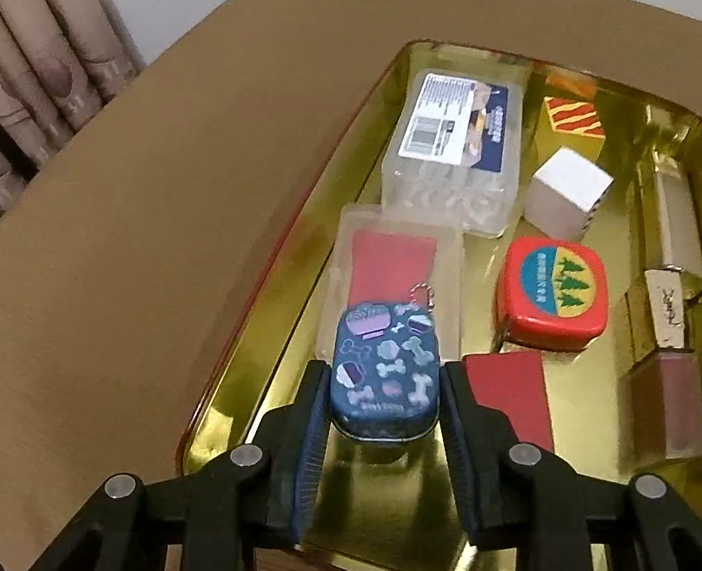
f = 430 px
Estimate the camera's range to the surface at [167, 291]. 201 mm
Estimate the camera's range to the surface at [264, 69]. 311 mm
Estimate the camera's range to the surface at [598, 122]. 182 mm
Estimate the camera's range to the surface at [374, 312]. 120 mm
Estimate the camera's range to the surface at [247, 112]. 276 mm
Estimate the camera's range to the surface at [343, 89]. 278 mm
